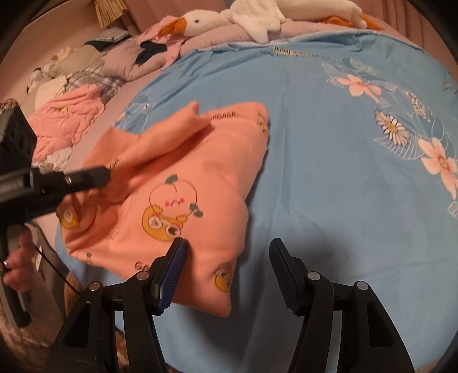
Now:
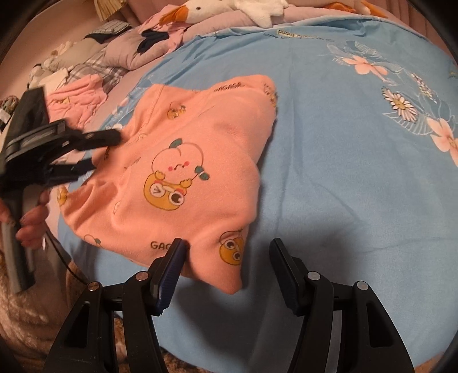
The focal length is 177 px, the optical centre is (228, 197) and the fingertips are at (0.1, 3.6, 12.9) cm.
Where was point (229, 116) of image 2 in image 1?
[222, 154]
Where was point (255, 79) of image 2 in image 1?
[249, 108]
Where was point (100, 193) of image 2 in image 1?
[99, 221]
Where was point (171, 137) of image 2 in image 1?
[167, 173]
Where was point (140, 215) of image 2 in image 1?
[138, 242]
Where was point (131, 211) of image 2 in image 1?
[129, 238]
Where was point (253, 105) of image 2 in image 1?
[245, 141]
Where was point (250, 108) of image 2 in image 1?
[242, 145]
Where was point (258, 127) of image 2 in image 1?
[249, 162]
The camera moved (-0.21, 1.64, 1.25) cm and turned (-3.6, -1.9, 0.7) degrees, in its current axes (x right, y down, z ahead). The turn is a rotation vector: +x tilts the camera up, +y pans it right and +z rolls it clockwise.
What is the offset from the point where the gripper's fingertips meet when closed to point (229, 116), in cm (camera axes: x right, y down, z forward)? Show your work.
Same point in image 1: (222, 154)
Lens distortion: too large to triangulate
Depth by eye ≈ 12.1 cm
Right of the camera ≈ 0.1 cm
Down from the camera ≈ -6.0 cm
Offset = (right, down, depth) − fingertips = (0.1, -6.0, 12.1) − (0.1, 3.6, 12.9) = (0.0, -9.6, -0.8) cm
Would closing now pinch that exact spot? no
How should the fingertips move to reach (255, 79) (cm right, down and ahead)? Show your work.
Same point in image 1: (249, 108)
Lens distortion: too large to triangulate
Depth by eye ≈ 16.1 cm
Right of the camera ≈ 3.0 cm
Down from the camera ≈ -12.9 cm
Offset = (right, down, depth) − fingertips = (3.0, -12.9, 16.1) − (0.1, 3.6, 12.9) = (2.9, -16.5, 3.2) cm
Would closing now pinch that exact spot? no
